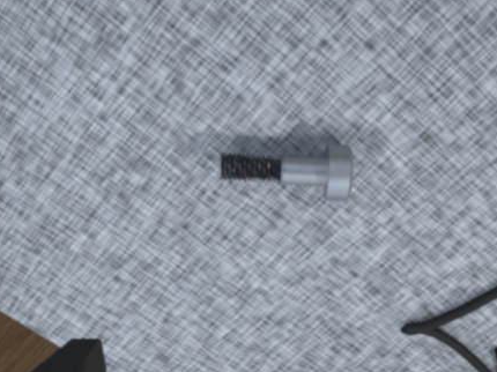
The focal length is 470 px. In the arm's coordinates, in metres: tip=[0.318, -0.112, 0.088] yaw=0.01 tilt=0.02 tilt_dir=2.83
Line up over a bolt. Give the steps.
Bolt: at (296, 170)
Going straight down, the gripper lands at: (300, 122)
Gap right in the image ≈ -0.003 m
Gap up in the image ≈ -0.018 m
Image right, in the arm's axes = (cos(yaw), sin(yaw)) = (cos(0.01), sin(0.01)) = (1.000, 0.010)
Image up, in the arm's axes = (-sin(yaw), cos(yaw)) = (-0.010, 1.000)
Move = gap right × image right + gap up × image up = -0.003 × (1.000, 0.010) + (-0.018) × (-0.010, 1.000) = (-0.003, -0.018) m
New position = tip + move = (0.318, -0.112) + (-0.003, -0.018) = (0.315, -0.130) m
Distance to move = √((-0.003)² + (-0.018)²) = 0.018 m
Lined up before the move (within 0.02 m)? 0.018 < 0.02, so yes
